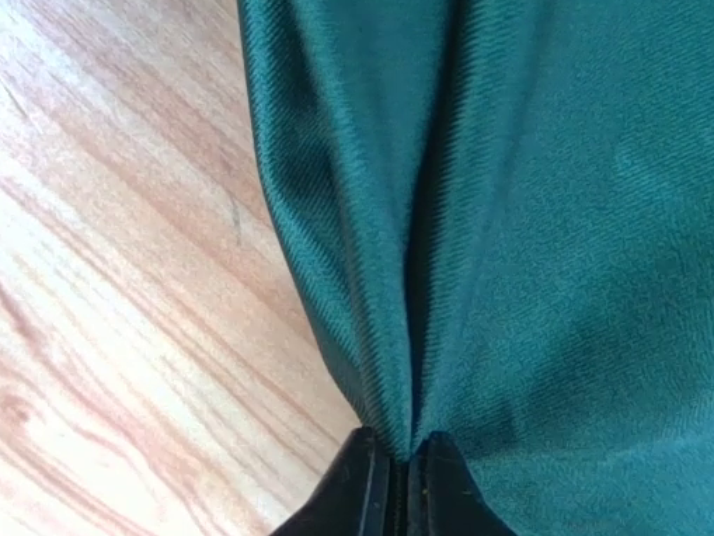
For this image, determine the depth of the point at x=675, y=48. [cm]
Answer:
14.2cm
the depth at the point at x=225, y=437? [cm]
Answer:
15.3cm
depth from camera for the point at x=216, y=222
[cm]
Answer:
14.3cm
So is the point at x=215, y=376 further from the camera than 8.9cm, would you say?
Answer:
Yes
How far into the scene is the point at x=159, y=162, counting from the camera? [cm]
Answer:
14.0cm
Camera distance of the point at x=316, y=330? [cm]
Answer:
14.8cm
